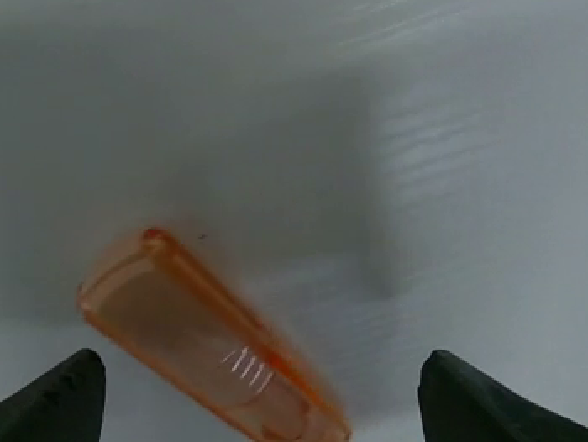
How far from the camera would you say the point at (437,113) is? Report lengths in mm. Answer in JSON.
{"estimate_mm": 142}
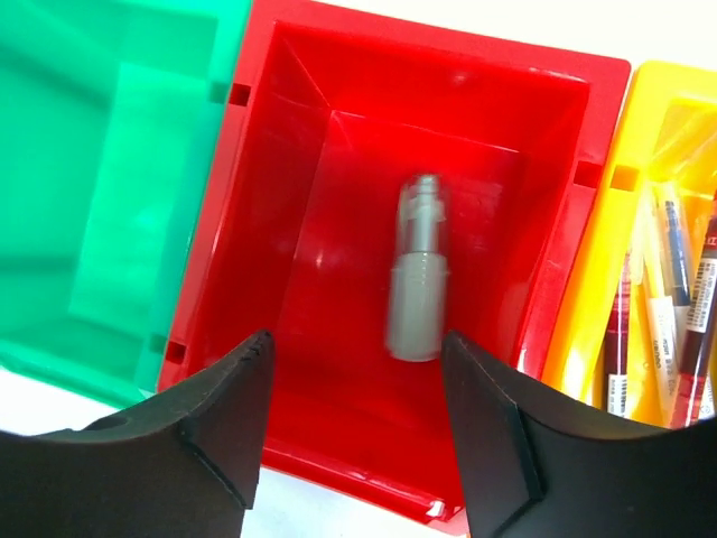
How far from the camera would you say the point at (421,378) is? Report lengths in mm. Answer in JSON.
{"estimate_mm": 209}
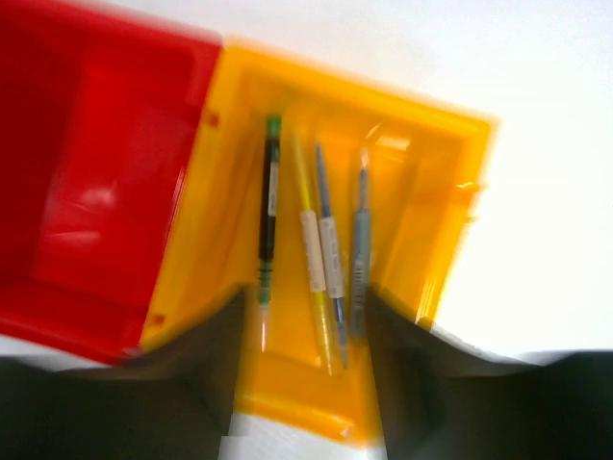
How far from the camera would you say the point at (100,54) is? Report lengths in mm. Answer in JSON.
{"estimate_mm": 204}
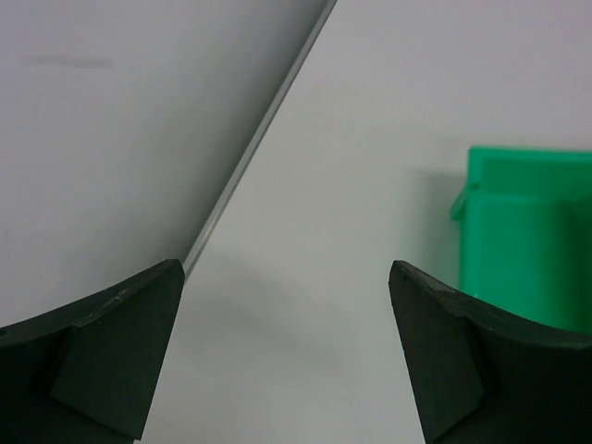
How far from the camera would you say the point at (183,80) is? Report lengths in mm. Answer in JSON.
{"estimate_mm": 403}
